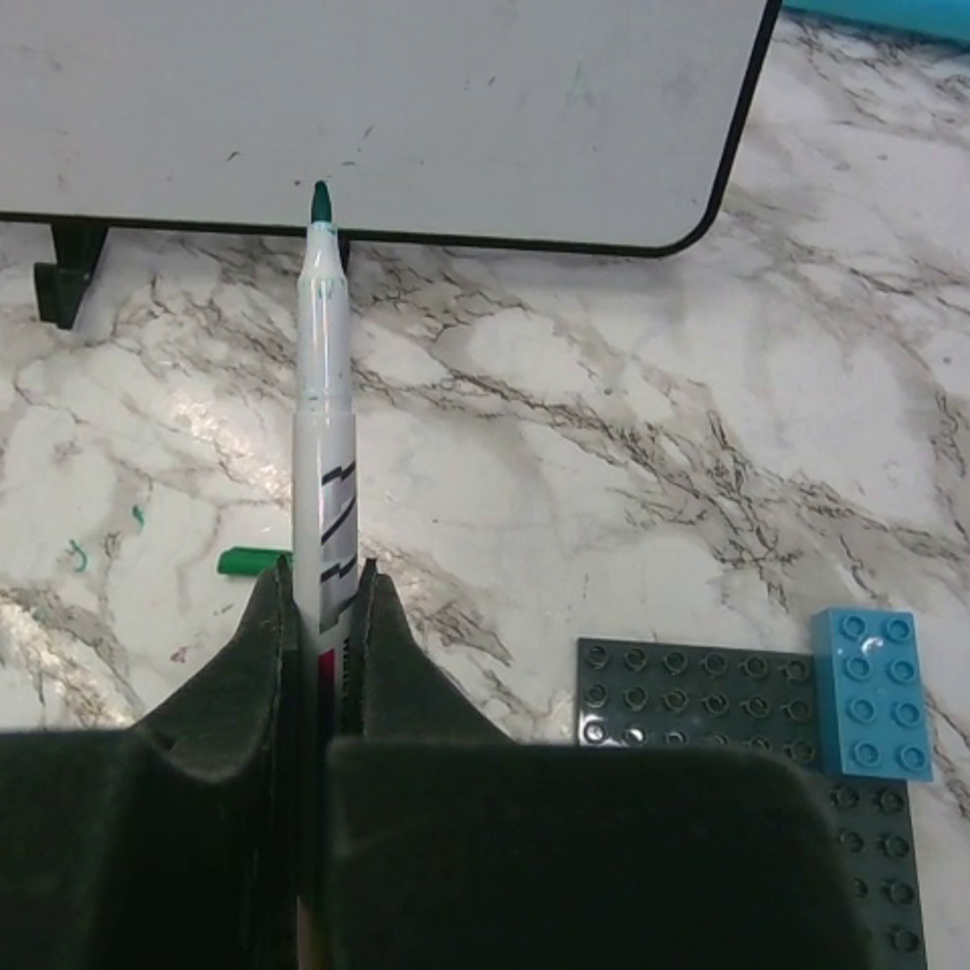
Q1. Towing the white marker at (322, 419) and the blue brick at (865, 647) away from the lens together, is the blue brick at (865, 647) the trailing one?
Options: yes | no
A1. no

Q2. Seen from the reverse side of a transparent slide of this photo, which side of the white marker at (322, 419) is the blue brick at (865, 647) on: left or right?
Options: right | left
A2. left

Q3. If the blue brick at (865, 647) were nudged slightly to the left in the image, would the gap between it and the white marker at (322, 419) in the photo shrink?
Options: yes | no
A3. yes

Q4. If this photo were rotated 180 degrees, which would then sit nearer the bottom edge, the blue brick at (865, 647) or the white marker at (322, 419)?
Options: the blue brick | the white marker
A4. the white marker

